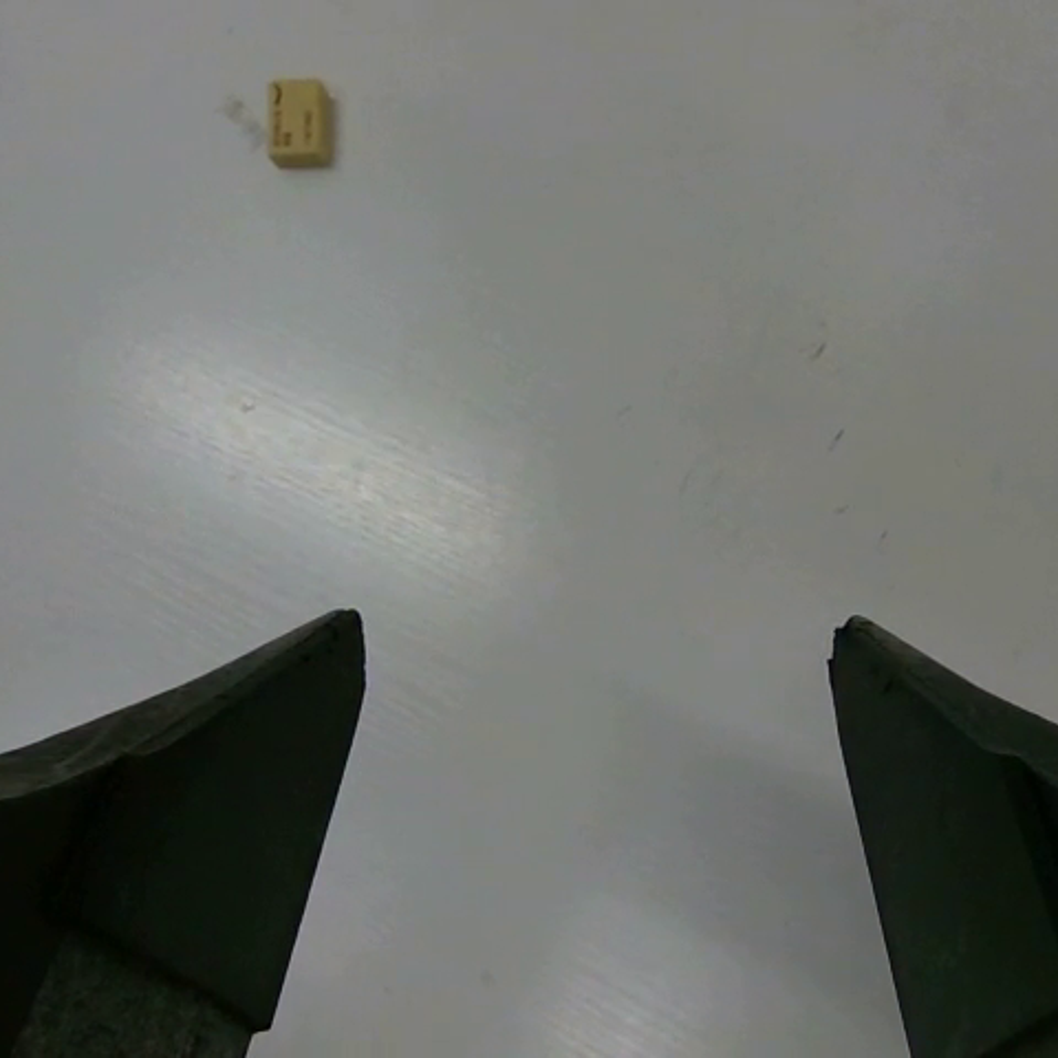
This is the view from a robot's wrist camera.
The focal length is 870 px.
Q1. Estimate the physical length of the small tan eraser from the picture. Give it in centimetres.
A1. 3.5cm

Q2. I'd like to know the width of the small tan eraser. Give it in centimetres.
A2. 2.5cm

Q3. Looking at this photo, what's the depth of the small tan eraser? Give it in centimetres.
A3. 35.3cm

